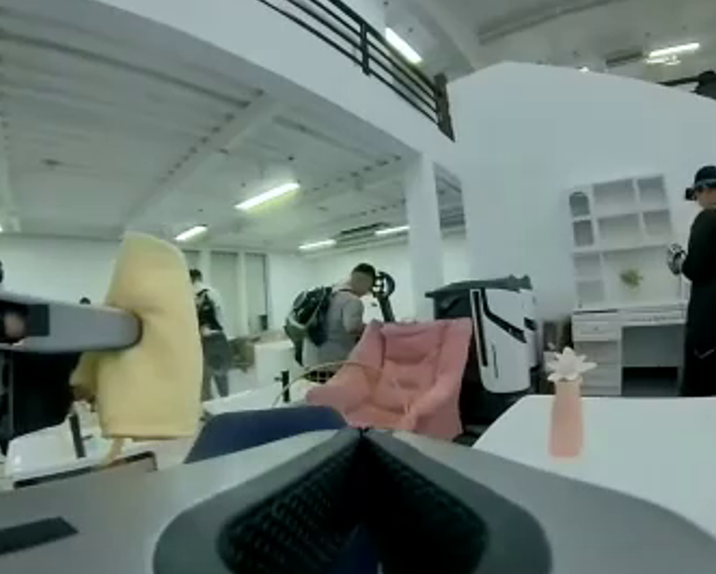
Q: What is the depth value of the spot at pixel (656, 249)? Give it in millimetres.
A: That's 2374 mm.
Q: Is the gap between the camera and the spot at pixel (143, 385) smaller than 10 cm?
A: Nope.
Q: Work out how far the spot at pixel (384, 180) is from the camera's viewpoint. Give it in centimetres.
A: Looks like 391 cm.
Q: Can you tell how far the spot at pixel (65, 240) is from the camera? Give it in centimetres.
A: The camera is 439 cm from the spot at pixel (65, 240).
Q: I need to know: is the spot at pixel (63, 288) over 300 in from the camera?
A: Nope.
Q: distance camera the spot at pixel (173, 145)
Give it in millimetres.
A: 2798 mm.
